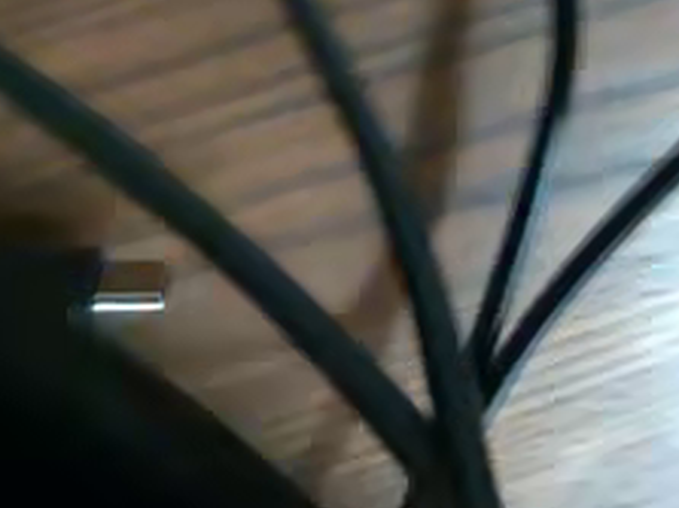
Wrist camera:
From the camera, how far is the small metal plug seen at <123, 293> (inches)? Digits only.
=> 4.5
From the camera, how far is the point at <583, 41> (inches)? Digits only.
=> 4.8
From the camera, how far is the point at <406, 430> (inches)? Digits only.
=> 5.1
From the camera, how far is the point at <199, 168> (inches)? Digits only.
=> 4.5
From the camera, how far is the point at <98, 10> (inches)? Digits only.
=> 4.2
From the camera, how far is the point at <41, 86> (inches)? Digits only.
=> 4.2
